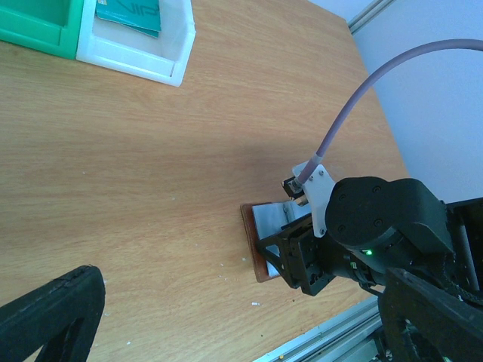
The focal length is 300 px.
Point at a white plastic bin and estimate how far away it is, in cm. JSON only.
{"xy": [111, 45], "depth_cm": 31.9}
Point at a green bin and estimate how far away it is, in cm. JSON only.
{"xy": [44, 26], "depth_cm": 28.3}
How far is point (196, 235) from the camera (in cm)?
35.0
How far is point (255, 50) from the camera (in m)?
0.55
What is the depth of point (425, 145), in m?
0.75
